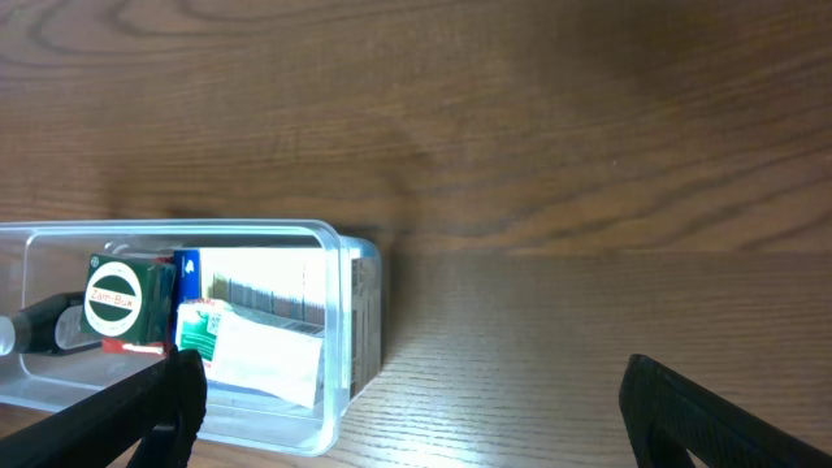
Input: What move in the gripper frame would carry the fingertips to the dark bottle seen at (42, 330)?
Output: left 29.4 centimeters; down 13.7 centimeters; forward 19.4 centimeters
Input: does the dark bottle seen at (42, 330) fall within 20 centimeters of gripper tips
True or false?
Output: false
